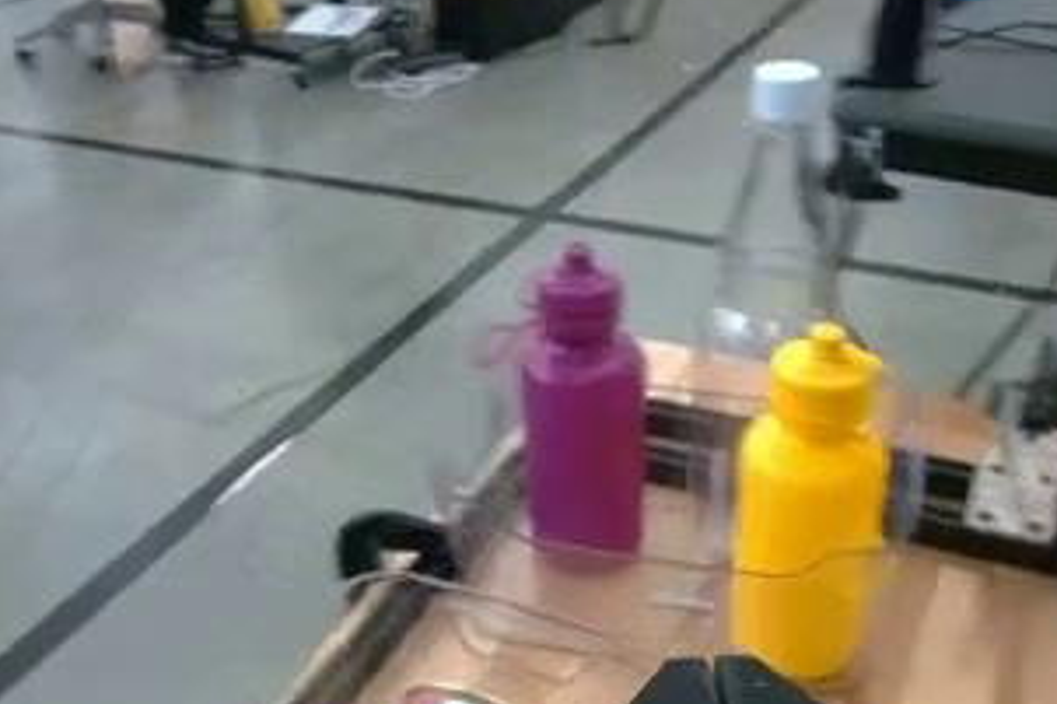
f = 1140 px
Would the yellow bottle at <817, 457> survive a crop that discards the right half of the image?
No.

If the pink bottle at <582, 387> were pushed toward the left edge of the photo, would it get horizontally farther from the yellow bottle at <817, 457>?
Yes.

